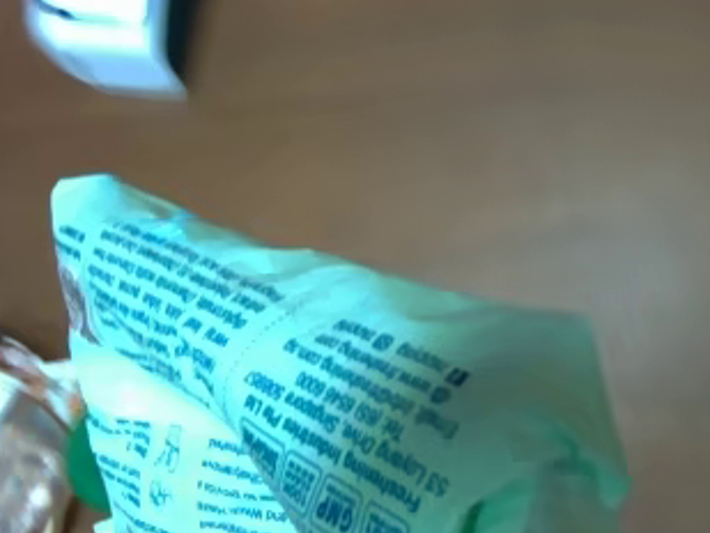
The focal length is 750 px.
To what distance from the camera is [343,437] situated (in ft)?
0.246

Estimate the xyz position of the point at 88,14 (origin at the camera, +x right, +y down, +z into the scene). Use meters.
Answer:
(-0.175, -0.167, 0.514)

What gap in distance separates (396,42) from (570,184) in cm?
15.8

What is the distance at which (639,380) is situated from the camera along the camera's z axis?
1.403 feet

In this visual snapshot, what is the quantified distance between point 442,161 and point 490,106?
4.9 centimetres

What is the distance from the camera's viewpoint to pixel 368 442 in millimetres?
73

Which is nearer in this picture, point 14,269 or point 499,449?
point 499,449

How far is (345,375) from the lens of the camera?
0.079m

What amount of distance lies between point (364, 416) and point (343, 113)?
0.457 metres

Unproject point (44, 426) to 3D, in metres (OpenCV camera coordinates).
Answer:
(-0.197, 0.103, 0.503)

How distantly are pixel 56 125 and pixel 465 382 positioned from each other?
575mm

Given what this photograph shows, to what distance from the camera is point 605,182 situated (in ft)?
1.489

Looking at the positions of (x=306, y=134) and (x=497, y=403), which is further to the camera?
(x=306, y=134)

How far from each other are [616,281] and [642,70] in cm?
13.8

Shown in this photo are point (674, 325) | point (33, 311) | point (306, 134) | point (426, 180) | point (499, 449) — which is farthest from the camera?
point (33, 311)

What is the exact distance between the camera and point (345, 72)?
52.2cm

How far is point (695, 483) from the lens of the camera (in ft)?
1.342

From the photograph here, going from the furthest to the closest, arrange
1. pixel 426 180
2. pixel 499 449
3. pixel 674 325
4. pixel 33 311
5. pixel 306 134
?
pixel 33 311 > pixel 306 134 > pixel 426 180 > pixel 674 325 > pixel 499 449

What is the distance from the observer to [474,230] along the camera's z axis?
1.557ft

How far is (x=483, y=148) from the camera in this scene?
0.482 metres

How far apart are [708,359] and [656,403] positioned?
1.58 inches

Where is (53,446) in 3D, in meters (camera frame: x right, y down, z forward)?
(-0.189, 0.115, 0.498)

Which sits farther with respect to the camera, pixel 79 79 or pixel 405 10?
pixel 79 79
